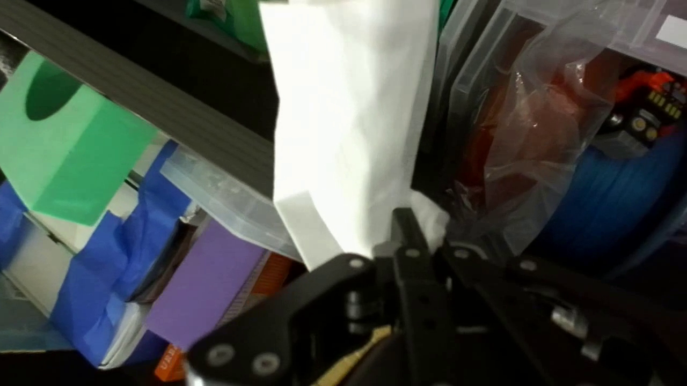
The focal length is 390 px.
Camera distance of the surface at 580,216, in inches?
Somewhere near 12.9 inches.
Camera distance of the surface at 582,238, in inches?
Somewhere near 13.1 inches.
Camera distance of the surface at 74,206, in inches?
Somewhere near 9.1 inches.
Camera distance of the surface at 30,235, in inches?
Somewhere near 13.5 inches.
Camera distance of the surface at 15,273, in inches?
Somewhere near 13.5 inches.
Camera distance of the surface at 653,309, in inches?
Somewhere near 4.0 inches.
